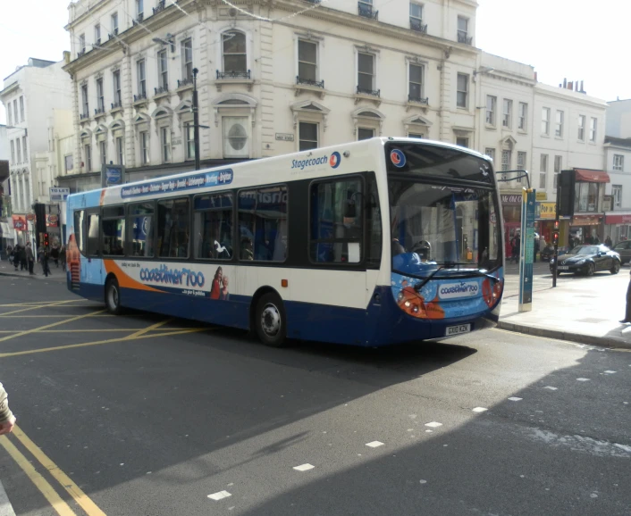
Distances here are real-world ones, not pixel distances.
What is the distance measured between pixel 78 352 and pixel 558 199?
43.7 feet

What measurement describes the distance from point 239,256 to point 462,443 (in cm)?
571

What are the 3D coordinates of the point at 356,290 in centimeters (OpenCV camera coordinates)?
(56, 45, 759)

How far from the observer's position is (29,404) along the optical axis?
6.28 meters

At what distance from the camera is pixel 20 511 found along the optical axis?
12.6 ft

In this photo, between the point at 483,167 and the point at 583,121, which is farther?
the point at 583,121

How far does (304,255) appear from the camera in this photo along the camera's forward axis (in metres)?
8.37

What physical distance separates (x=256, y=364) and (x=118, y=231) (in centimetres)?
692

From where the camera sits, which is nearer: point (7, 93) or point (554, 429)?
point (554, 429)

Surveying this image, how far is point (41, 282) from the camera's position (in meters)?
26.0

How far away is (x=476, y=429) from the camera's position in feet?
17.1

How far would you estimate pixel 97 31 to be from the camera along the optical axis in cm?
3231

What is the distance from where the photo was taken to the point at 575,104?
129 feet

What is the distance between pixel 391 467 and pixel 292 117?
2235 cm

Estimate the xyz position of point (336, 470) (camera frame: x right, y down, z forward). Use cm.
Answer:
(17, 170, 438)

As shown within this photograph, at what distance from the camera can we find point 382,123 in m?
28.0

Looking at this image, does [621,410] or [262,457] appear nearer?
[262,457]

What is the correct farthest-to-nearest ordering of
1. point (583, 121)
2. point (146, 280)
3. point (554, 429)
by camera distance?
point (583, 121)
point (146, 280)
point (554, 429)

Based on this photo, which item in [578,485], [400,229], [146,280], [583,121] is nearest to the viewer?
[578,485]

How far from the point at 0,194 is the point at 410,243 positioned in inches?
194

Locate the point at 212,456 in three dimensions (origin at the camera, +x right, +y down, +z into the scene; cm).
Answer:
(-89, 171, 470)

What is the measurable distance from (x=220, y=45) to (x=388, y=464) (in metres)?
22.9

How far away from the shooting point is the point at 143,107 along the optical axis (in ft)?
94.0
